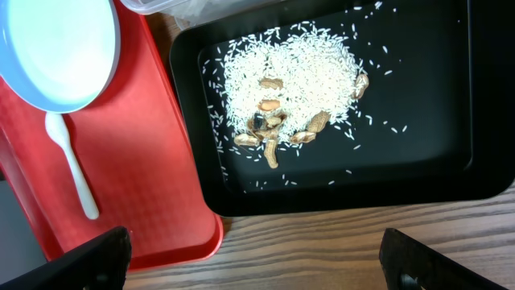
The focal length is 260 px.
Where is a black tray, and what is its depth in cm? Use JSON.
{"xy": [440, 162], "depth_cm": 24.5}
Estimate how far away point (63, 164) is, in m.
0.358
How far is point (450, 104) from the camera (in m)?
0.232
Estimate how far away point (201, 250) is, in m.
0.332
